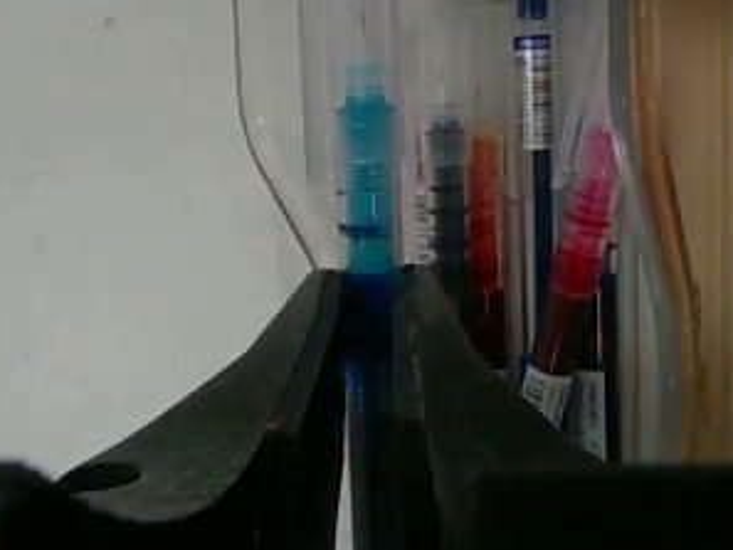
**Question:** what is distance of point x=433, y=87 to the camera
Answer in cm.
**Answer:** about 22.8 centimetres

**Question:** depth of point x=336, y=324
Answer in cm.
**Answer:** about 13.2 centimetres

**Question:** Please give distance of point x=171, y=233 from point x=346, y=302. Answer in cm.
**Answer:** about 16.1 centimetres

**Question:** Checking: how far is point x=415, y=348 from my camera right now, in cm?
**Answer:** about 10.9 centimetres

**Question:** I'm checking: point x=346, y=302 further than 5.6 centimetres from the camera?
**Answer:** yep

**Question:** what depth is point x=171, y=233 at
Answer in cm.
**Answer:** about 28.7 centimetres

